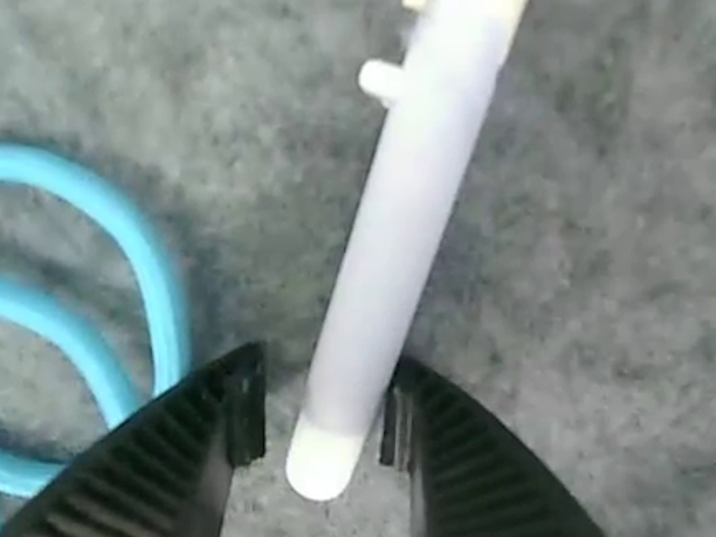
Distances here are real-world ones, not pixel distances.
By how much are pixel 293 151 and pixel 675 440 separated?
8.4 cm

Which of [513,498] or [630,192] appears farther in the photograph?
[630,192]

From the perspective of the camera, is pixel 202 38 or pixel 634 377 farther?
pixel 634 377

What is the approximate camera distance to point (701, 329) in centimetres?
12.8

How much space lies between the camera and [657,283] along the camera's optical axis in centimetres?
12.5

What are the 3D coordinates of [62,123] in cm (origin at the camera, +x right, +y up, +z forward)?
(-4.5, 2.2, 11.2)

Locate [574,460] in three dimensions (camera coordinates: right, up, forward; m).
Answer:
(0.039, -0.034, 0.136)

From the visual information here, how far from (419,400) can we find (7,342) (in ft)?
0.230

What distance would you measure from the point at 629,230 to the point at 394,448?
0.052m

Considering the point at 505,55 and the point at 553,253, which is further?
the point at 553,253

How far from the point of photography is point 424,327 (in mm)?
127

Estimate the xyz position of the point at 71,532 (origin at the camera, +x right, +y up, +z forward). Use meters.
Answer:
(-0.033, -0.031, 0.086)

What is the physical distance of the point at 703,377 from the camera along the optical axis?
0.131 m

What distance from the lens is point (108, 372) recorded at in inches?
4.88

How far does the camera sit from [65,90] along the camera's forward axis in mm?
111

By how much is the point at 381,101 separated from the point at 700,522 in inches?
3.81

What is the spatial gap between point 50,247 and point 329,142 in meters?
0.049

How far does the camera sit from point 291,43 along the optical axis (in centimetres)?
11.0

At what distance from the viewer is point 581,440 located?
5.30 inches

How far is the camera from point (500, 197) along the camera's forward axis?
0.120 m

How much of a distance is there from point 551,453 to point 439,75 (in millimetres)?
73
